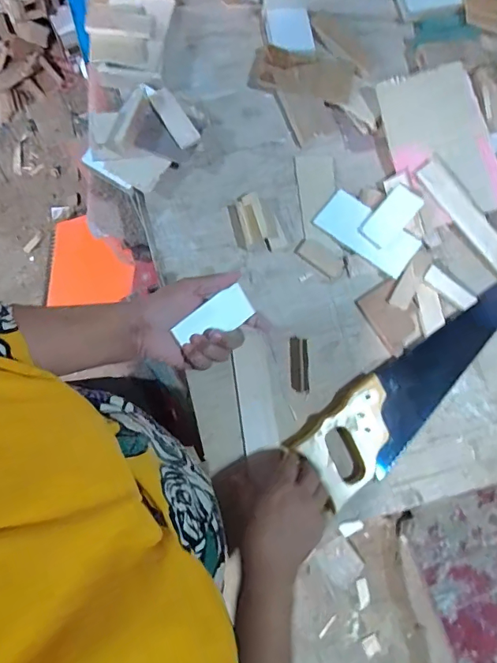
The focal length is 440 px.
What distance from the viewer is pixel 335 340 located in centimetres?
58.5

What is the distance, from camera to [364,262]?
0.599m

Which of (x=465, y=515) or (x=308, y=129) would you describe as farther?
(x=465, y=515)

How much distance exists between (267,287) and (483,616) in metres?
1.014

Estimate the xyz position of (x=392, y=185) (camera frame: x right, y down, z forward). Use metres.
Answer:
(0.198, -0.201, 0.609)

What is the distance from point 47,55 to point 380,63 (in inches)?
43.75

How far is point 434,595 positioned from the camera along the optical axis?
3.455ft

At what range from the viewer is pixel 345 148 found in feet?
2.070

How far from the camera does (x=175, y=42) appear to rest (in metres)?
0.630

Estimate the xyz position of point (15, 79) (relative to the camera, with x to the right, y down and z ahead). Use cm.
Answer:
(-70.6, -76.3, 134.1)

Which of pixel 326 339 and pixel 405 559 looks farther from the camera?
pixel 405 559

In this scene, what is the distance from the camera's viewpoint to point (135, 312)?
1.439 ft

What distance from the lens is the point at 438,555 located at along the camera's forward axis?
42.19 inches

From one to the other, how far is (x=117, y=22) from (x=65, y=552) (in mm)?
660

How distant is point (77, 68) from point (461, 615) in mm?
1849

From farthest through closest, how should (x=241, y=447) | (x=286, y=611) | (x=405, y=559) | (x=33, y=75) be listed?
(x=33, y=75)
(x=405, y=559)
(x=241, y=447)
(x=286, y=611)

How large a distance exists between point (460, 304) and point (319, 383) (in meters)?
0.220

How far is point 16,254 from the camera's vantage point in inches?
50.67

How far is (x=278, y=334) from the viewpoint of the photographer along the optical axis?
0.571m

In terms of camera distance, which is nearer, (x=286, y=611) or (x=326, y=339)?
(x=286, y=611)

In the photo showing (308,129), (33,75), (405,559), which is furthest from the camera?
(33,75)

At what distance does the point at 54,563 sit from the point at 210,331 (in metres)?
0.274

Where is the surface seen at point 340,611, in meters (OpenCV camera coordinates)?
(0.234, 0.713, 1.129)
